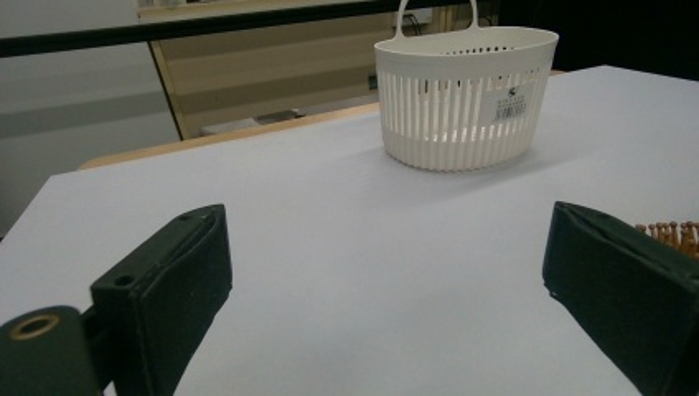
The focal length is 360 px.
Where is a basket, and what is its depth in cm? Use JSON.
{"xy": [462, 78], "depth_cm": 26.9}
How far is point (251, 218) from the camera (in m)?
0.280
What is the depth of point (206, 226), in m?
0.082
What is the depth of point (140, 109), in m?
1.264
